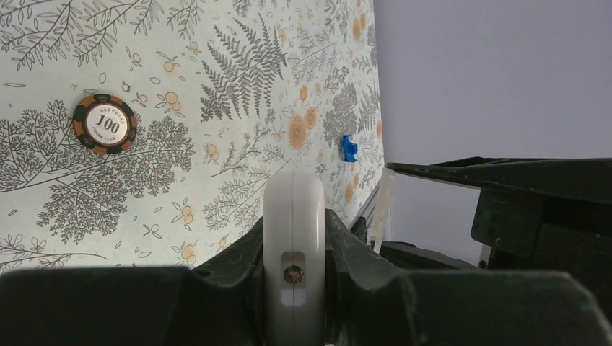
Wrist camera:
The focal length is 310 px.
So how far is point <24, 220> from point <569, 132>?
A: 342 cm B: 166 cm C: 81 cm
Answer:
C: 81 cm
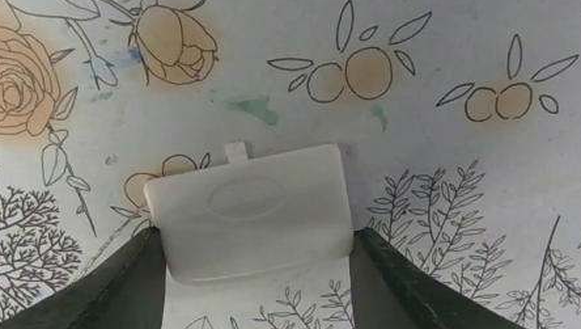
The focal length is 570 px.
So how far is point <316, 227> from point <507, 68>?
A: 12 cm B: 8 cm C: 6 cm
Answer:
C: 6 cm
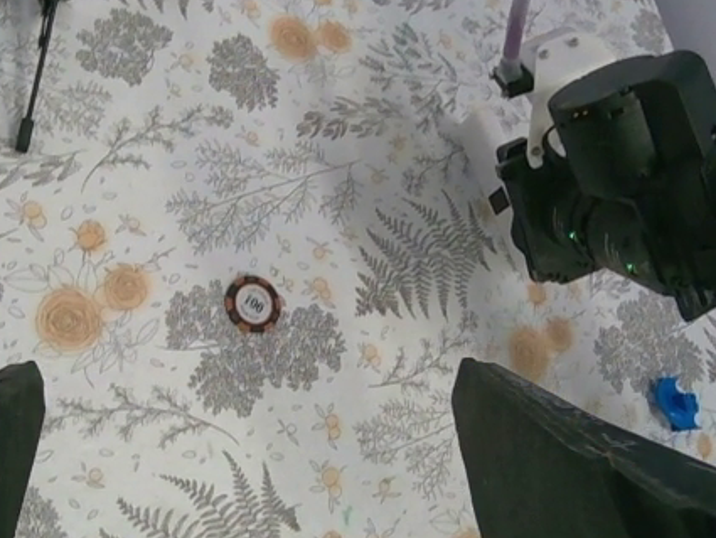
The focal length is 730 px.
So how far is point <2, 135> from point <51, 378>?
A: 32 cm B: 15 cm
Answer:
B: 15 cm
